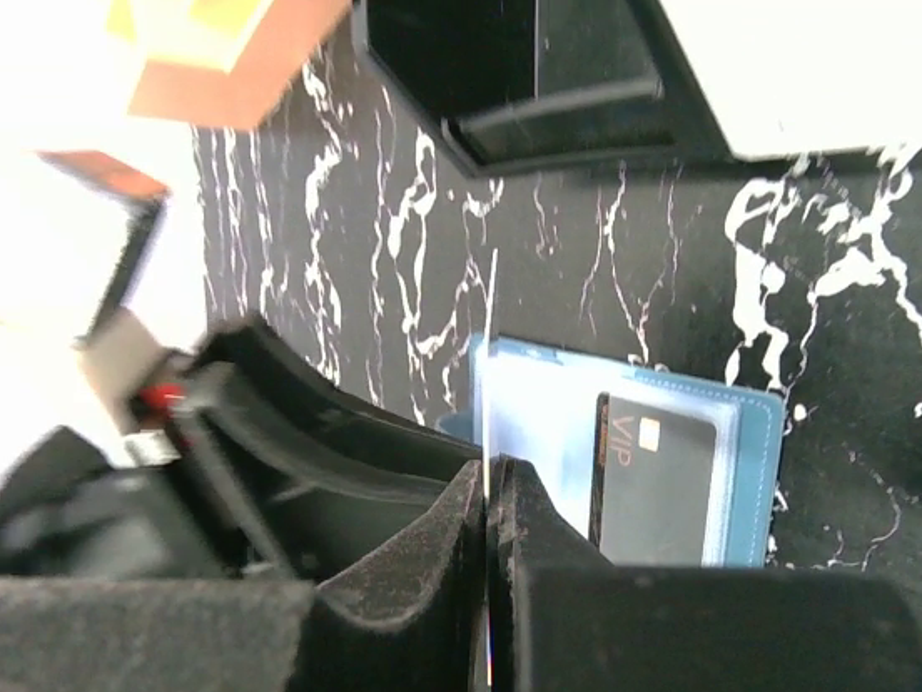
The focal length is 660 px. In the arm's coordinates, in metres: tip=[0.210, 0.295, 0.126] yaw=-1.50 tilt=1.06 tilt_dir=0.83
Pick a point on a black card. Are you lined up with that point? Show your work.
Black card: at (652, 475)
Spot straight below the gripper: (740, 413)
Offset right in the picture ≈ -0.031 m
Offset up in the picture ≈ -0.028 m
Picture right, in the arm's axes = (cos(yaw), sin(yaw)) = (cos(-1.50), sin(-1.50)) = (0.071, -0.997)
Picture up, in the arm's axes = (-sin(yaw), cos(yaw)) = (0.997, 0.071)
Move = offset right · picture right + offset up · picture up = -0.031 · (0.071, -0.997) + (-0.028) · (0.997, 0.071) = (-0.030, 0.029) m
Target = tip + move = (0.210, 0.295) + (-0.030, 0.029) = (0.180, 0.324) m
Distance to move = √((-0.030)² + 0.029²) = 0.042 m
Lined up (within 0.02 m)? 0.042 ≥ 0.02, so no
